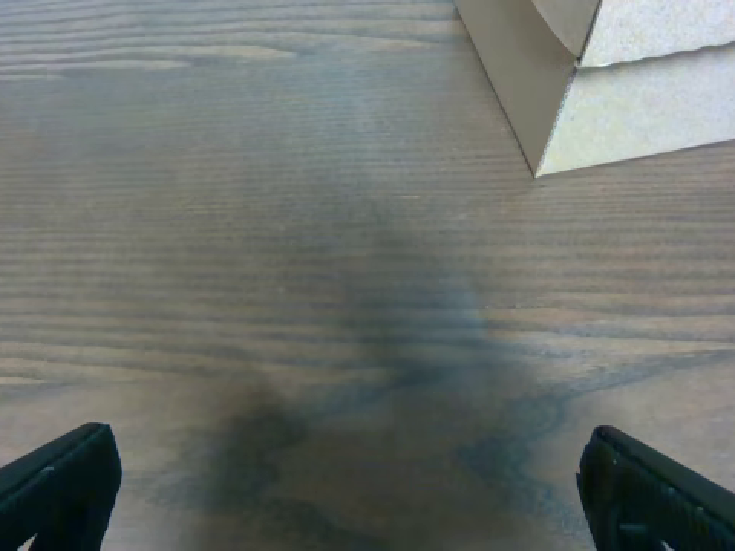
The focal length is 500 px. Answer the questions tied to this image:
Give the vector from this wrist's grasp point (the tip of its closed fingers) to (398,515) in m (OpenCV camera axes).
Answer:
(0.015, 0.044, 0.067)

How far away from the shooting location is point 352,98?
0.835 ft

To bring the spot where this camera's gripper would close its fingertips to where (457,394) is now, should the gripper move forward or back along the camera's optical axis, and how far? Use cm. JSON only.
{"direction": "forward", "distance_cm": 8.5}

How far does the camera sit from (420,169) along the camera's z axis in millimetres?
230

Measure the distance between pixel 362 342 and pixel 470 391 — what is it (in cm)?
4.4

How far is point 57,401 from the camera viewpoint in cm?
18.4

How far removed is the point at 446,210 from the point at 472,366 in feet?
0.232

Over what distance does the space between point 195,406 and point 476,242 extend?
0.129 meters

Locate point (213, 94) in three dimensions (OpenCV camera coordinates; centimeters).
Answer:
(-8.2, -9.7, 26.2)

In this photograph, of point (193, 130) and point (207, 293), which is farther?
point (193, 130)

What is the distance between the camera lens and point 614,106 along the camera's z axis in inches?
7.83

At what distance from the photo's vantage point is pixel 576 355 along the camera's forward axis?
0.185m

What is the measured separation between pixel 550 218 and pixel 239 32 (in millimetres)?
205

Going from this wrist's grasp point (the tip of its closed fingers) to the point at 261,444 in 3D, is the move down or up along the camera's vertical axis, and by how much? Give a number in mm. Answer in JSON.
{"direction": "down", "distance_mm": 26}

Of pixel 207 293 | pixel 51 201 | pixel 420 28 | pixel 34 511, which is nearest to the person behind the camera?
pixel 34 511

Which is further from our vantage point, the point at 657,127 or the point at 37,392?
the point at 657,127

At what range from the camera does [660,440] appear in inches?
6.70

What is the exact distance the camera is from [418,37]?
0.275 meters

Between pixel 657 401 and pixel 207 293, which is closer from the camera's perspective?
pixel 657 401

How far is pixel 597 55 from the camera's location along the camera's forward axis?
0.168 meters

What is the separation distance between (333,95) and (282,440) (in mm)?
172

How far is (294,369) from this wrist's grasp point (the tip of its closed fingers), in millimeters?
95

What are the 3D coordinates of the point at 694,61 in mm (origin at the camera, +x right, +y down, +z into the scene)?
(119, -78, 186)

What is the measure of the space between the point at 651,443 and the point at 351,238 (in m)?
0.133

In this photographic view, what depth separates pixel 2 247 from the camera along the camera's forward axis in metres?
0.220

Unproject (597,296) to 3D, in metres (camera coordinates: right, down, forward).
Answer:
(0.089, 0.008, 0.196)

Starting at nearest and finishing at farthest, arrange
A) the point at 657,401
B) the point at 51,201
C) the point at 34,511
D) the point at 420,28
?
the point at 34,511, the point at 657,401, the point at 51,201, the point at 420,28
